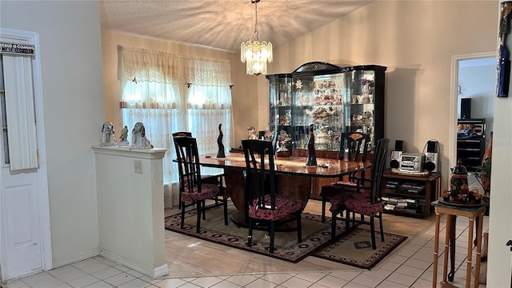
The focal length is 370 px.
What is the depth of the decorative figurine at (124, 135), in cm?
351.2
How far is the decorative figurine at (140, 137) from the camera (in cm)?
322.1
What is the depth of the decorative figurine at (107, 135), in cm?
352.9
